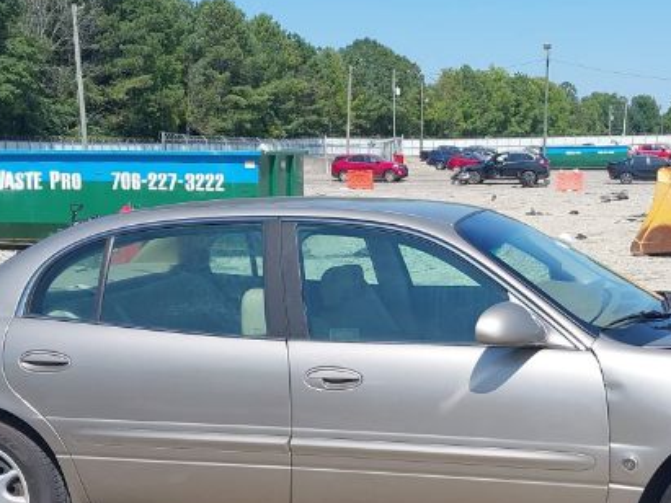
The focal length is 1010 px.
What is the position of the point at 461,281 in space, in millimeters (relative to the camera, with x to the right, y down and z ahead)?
(510, 123, 4071)

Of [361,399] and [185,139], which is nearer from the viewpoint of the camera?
[361,399]

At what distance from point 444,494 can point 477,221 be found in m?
1.28

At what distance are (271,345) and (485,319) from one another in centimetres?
89

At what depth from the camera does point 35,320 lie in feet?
14.5

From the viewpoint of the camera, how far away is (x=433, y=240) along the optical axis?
13.7ft

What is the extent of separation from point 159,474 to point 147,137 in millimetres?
77844

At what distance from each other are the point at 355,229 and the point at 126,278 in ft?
3.37

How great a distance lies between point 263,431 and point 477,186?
41.7 meters

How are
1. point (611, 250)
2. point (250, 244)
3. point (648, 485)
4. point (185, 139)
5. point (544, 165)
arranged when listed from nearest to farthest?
point (648, 485), point (250, 244), point (611, 250), point (544, 165), point (185, 139)

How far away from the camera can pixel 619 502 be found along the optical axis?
368 centimetres

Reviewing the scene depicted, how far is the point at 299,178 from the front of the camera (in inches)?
786

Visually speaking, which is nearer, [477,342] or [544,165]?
[477,342]

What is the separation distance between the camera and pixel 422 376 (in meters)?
3.87

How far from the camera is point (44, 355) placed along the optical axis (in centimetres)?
434

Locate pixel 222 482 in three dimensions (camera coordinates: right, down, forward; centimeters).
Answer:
(-45, 93, 414)

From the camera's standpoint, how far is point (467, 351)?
388 centimetres

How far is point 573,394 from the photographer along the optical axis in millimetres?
3708

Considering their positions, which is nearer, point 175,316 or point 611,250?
point 175,316

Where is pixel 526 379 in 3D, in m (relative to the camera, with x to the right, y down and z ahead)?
(0.72, 0.48, 3.76)

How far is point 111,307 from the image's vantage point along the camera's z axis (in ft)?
14.5

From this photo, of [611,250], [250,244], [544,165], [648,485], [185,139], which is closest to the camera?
[648,485]

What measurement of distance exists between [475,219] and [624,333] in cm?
93
